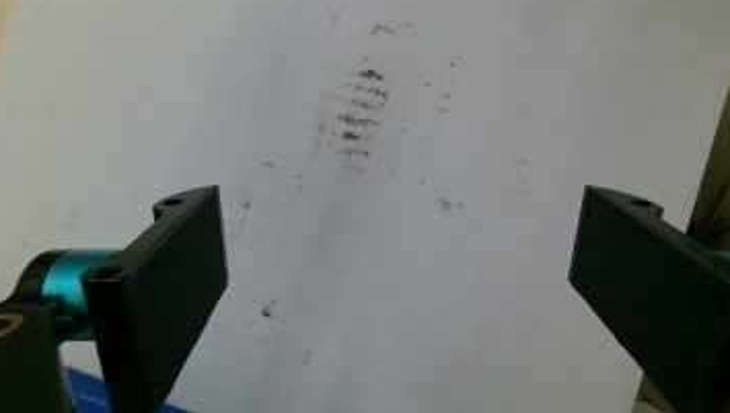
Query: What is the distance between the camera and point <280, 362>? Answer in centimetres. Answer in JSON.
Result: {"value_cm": 30.3}
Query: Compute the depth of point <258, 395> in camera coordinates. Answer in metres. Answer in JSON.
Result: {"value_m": 0.303}
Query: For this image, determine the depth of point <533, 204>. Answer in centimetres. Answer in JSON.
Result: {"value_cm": 30.2}
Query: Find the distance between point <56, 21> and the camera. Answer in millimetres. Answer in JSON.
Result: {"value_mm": 310}
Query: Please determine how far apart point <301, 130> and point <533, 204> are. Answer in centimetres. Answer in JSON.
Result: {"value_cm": 16.6}
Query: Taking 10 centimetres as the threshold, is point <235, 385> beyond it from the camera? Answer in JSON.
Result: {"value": true}
